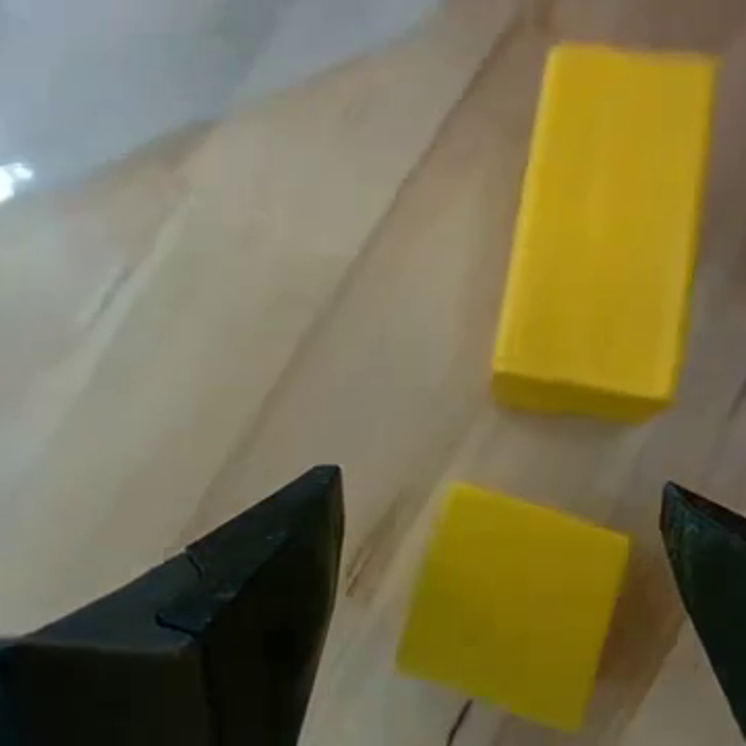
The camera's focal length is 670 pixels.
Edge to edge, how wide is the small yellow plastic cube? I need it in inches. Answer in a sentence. My estimate is 1.2 in.
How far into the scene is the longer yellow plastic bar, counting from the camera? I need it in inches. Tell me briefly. Around 4.5 in.
